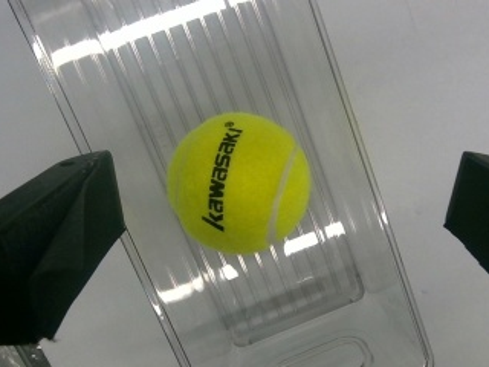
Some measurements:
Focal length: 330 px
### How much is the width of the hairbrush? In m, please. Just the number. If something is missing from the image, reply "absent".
absent

